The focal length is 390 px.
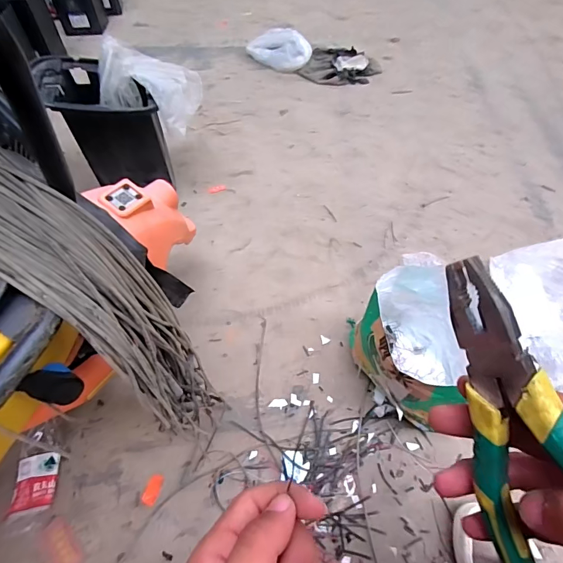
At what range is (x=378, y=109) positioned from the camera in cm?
148.8

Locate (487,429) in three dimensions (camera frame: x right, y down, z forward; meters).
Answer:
(0.107, 0.076, 0.200)

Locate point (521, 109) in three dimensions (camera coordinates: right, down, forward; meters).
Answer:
(0.932, -0.671, 1.506)

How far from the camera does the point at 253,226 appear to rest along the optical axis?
1.103 metres

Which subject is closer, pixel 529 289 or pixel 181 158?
pixel 529 289

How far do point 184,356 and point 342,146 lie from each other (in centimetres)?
106.2

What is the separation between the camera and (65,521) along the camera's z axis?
0.673 meters

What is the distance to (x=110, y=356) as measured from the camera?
33.5 cm

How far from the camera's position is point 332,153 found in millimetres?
1300

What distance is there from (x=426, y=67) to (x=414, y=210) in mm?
925

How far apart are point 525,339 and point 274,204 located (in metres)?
0.729

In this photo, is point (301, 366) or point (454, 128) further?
point (454, 128)

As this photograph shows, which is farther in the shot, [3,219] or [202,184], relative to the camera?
[202,184]

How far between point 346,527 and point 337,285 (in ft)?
1.708

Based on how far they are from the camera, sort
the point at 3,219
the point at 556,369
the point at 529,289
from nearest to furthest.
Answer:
the point at 3,219 → the point at 556,369 → the point at 529,289

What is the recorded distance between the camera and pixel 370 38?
1.849m

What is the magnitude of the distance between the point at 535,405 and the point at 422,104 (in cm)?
155.3

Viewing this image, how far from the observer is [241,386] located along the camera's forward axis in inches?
31.94

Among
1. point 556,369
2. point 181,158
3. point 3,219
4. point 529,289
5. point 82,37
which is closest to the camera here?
point 3,219

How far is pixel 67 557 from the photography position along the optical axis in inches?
25.38

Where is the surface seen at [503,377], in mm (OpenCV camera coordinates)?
(111, 48, 194)

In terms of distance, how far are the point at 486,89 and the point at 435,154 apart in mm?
641

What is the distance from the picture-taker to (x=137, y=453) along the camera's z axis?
2.446ft
